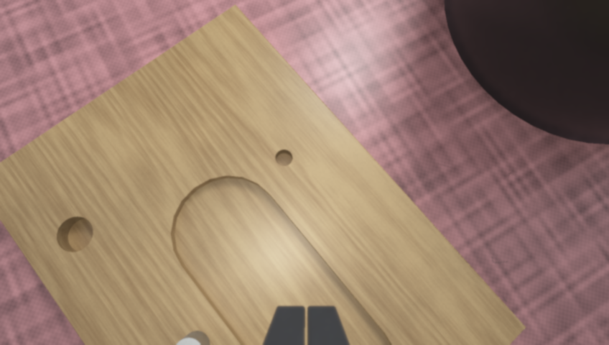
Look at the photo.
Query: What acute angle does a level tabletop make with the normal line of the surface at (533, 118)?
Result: 17 deg.
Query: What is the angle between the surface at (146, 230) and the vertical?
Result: 90 deg.
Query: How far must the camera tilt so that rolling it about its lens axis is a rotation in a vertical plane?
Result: 77 deg.
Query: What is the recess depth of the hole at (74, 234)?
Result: 0.3 inches.
